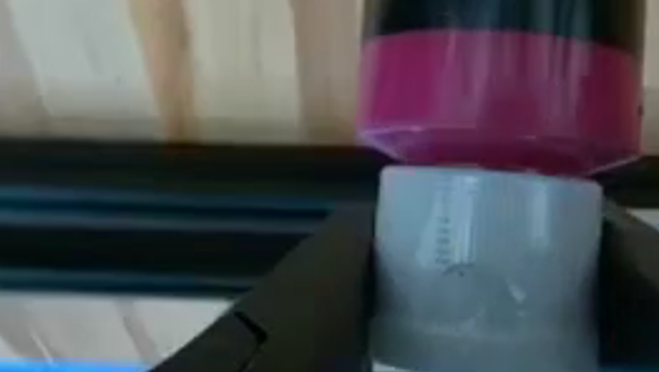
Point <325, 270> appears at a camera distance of 8.5 cm.
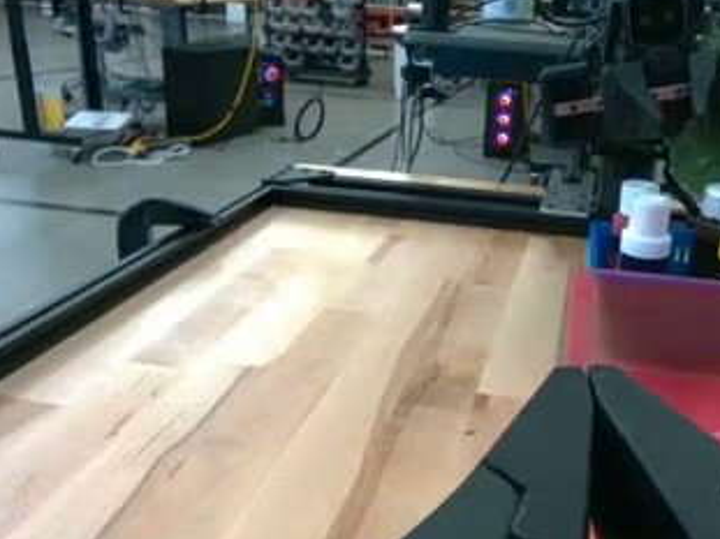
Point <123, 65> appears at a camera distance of 540.3 cm.
